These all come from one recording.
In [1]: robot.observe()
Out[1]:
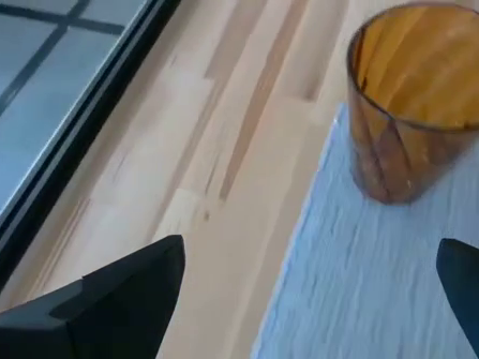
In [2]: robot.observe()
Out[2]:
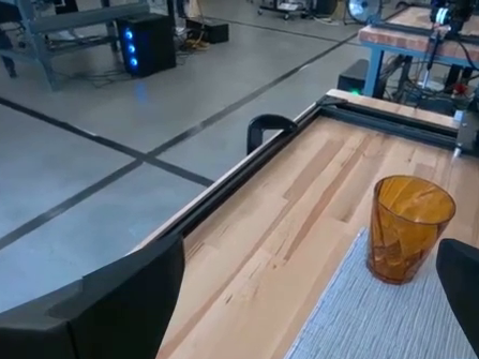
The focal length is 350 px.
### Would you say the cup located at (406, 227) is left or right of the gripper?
right

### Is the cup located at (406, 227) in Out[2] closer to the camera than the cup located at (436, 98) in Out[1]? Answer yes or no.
no

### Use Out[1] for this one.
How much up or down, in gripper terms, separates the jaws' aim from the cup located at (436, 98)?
up: 3.8 cm

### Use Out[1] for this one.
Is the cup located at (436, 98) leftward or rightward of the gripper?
right

